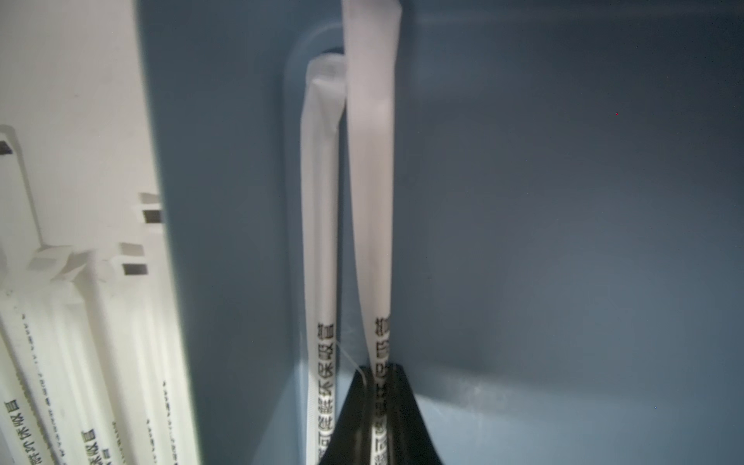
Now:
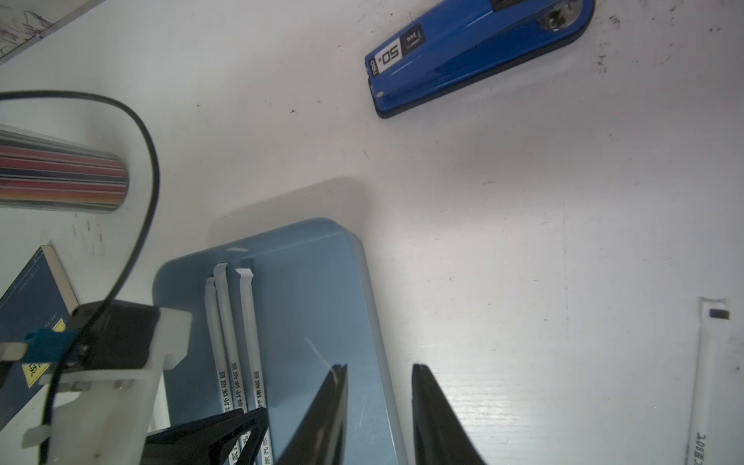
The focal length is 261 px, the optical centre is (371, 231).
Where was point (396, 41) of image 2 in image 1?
out of view
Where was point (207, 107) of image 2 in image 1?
out of view
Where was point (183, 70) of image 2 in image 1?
out of view
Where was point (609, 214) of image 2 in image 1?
out of view
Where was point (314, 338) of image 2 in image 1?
[633, 300]
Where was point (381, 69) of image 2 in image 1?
out of view
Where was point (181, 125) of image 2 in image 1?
out of view
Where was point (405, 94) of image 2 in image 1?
out of view
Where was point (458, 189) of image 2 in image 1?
out of view
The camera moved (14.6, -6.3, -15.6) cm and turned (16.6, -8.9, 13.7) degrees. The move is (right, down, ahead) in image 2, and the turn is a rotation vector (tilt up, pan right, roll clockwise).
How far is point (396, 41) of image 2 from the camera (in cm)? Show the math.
Same point in image 1: out of view, so can't triangulate
Depth ≈ 17.2 cm
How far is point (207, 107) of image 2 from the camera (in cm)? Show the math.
Same point in image 1: out of view, so can't triangulate
Depth ≈ 25.4 cm
